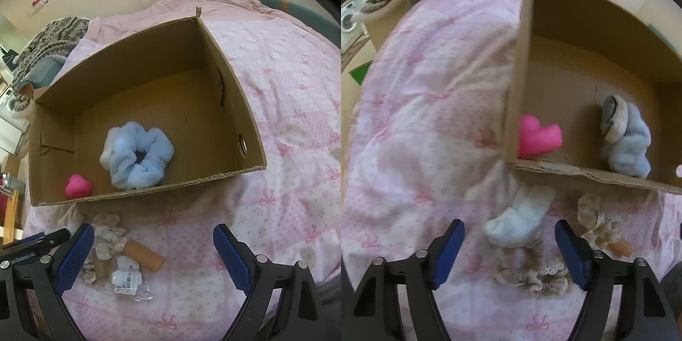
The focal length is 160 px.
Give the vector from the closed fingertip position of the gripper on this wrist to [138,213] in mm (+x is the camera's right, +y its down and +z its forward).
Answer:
(-31, 12, 80)

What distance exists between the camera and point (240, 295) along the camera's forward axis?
0.368ft

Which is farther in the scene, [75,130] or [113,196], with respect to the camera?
[75,130]

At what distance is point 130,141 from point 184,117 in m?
0.084

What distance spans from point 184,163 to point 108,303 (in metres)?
0.217

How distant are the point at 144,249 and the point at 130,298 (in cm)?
7.1

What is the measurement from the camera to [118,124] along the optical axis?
249mm

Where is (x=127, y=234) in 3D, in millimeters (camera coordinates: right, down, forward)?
(-57, 85, 198)

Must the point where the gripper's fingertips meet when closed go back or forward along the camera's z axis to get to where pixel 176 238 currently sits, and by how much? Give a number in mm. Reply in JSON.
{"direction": "forward", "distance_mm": 52}

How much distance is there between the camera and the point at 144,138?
8.16 inches

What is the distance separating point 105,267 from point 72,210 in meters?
0.125

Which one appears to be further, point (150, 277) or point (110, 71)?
point (110, 71)

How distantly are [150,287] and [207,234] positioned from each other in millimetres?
94

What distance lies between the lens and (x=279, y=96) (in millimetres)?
227

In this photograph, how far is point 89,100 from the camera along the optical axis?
9.74 inches

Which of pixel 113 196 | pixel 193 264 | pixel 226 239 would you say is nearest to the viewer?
pixel 226 239

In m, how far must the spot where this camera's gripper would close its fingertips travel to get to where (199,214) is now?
0.072

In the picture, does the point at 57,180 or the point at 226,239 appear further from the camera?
the point at 57,180

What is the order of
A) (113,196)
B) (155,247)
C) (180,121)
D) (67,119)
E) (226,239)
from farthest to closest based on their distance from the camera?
(67,119) > (180,121) > (155,247) > (113,196) > (226,239)

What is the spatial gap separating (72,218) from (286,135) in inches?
14.88

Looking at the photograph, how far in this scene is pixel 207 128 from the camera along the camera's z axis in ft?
0.692

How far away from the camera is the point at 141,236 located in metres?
0.191

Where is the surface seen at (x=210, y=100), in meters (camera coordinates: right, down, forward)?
(0.060, -0.101, 0.213)

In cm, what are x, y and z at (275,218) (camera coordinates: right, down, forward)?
(12.1, 5.1, 15.1)

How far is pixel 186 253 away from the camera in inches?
6.54

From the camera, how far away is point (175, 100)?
227 mm

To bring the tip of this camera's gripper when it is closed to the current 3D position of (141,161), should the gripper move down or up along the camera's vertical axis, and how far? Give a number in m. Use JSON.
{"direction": "up", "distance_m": 0.057}
